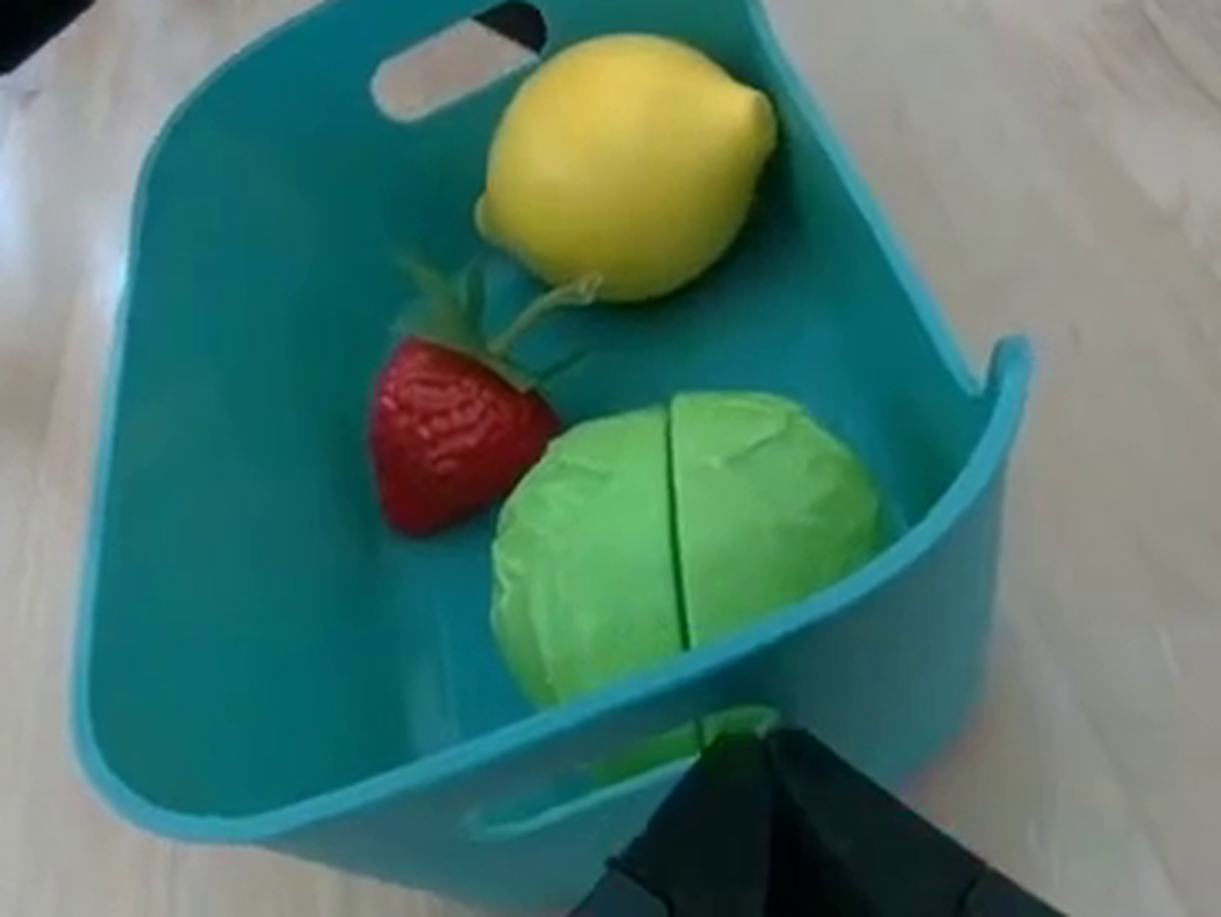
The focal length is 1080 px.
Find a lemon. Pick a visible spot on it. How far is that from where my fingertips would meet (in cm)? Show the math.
Where the fingertips would meet: at (757, 770), depth: about 10.9 cm
Lemon: at (635, 135), depth: about 17.3 cm
Ahead = object depth - fingertip depth = 17.3 - 10.9 = 6.4 cm
Right of the fingertips: about -1.3 cm
Down from the fingertips: about -9.2 cm
Total distance = sqrt(ahead^2 + right^2 + down^2) = sqrt(6.4^2 + (-1.3)^2 + (-9.2)^2) = 11.3 cm
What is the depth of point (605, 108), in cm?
17.3
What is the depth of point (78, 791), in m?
0.20
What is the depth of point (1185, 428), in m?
0.15
